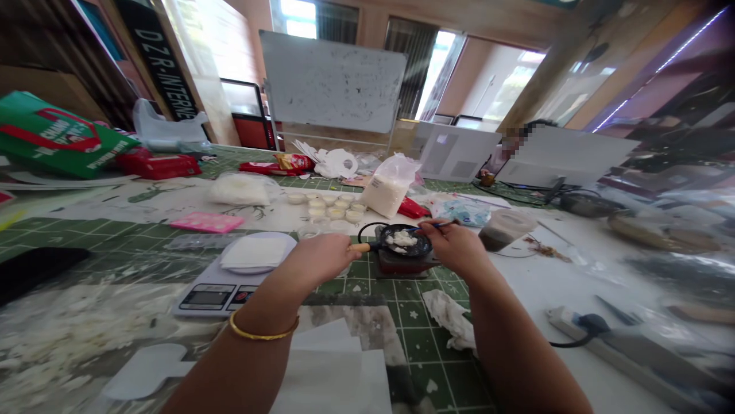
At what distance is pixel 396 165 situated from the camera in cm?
50.6

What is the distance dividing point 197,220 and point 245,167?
399 millimetres

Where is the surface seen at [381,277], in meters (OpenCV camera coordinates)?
(0.021, 0.188, 0.370)

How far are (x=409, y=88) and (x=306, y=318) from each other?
9.012 ft

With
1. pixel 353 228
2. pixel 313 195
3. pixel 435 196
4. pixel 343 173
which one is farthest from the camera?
pixel 343 173

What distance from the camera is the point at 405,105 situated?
217.8cm

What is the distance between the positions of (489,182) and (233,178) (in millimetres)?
1180

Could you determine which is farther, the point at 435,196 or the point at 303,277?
the point at 435,196

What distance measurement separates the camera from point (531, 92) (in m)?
1.83

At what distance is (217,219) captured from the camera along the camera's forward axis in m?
0.45

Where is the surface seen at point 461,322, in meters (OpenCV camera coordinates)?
(0.147, 0.247, 0.293)

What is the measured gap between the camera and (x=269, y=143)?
2.80 m

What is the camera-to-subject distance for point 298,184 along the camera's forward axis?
0.72m

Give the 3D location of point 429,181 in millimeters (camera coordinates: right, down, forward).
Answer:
(300, -184, 929)

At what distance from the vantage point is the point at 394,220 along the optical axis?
57.4 centimetres

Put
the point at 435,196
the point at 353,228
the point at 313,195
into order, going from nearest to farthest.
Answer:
the point at 353,228 → the point at 313,195 → the point at 435,196

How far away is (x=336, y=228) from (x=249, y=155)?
0.84 metres

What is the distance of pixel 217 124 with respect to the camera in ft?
7.22

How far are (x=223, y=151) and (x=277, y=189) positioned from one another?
669mm

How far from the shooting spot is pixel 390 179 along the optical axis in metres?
0.51

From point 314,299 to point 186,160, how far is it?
790mm
